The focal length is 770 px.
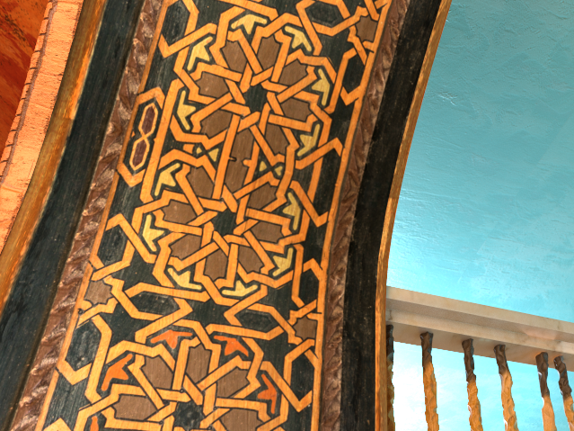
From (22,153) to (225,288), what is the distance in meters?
0.73

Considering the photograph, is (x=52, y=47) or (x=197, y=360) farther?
(x=52, y=47)

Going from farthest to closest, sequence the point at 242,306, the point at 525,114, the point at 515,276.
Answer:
the point at 515,276 > the point at 525,114 > the point at 242,306

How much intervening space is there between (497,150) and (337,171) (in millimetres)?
1507

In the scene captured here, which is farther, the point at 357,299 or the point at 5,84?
the point at 5,84

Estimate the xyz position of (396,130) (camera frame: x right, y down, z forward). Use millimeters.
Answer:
(392, -318, 2856)

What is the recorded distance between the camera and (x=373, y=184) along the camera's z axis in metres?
2.84

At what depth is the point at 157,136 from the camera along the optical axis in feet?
8.96

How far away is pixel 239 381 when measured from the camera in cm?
235

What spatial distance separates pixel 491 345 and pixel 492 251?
1.83 meters

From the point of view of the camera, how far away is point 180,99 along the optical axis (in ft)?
9.03

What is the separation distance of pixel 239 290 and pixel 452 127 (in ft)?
5.85

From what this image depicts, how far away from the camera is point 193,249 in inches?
103

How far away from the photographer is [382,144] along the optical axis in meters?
2.85

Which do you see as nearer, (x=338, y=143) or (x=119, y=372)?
(x=119, y=372)

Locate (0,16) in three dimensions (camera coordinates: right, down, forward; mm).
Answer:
(-1408, -1011, 4510)

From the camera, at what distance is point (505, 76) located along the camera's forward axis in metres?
3.66

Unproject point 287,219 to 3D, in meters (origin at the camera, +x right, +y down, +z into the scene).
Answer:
(0.01, 0.02, 2.75)

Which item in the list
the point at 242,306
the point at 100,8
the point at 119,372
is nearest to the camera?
the point at 119,372

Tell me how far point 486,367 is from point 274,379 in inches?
137

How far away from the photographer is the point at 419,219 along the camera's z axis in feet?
14.5

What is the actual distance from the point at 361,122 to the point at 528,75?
4.10 feet

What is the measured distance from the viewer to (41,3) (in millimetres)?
4232
